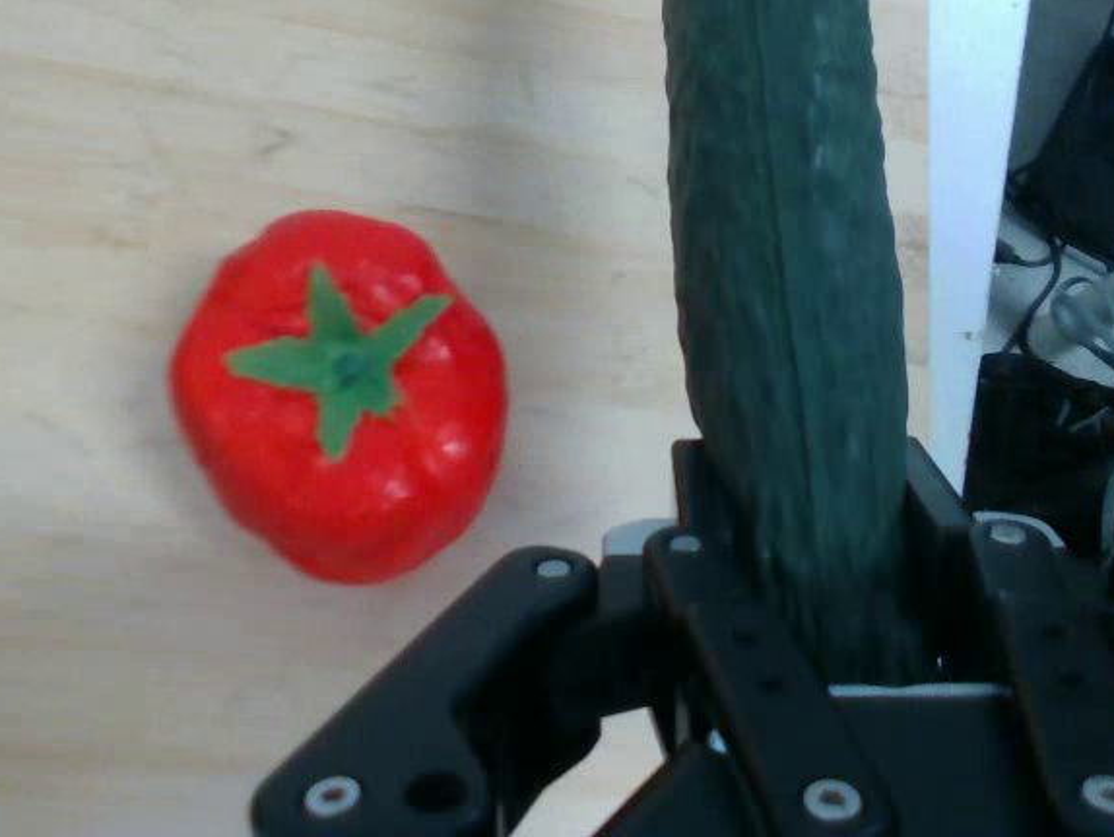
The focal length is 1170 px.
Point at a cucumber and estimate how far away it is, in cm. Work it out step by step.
Pixel: (786, 255)
Edges: (678, 306), (900, 281)
Apparent span = √((900 - 678)² + (306 - 281)²) = 223 px
True span ≈ 3.4 cm
Depth = focal length × true span / apparent span = 1170 × 3.4 / 223 = 17.8 cm
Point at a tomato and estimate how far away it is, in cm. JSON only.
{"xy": [342, 393], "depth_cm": 23.9}
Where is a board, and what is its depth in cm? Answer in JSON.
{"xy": [148, 100], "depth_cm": 30.4}
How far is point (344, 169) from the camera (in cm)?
31.1
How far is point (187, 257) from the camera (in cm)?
29.4
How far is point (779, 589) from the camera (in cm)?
16.3
